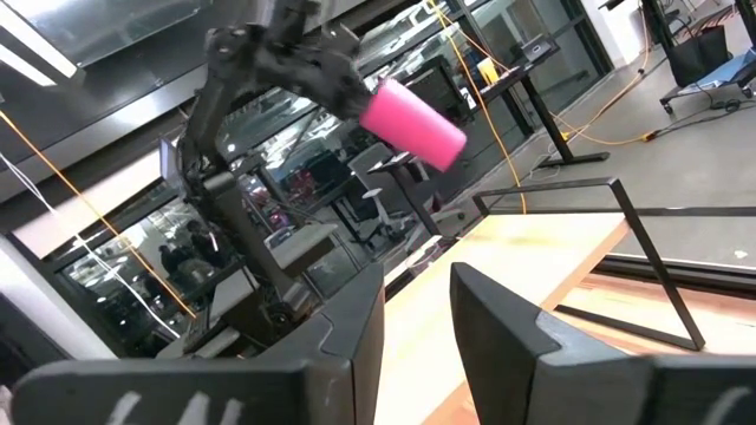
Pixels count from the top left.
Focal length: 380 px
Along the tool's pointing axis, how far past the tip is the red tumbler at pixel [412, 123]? 43 cm
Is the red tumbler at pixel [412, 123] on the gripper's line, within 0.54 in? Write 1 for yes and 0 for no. 0
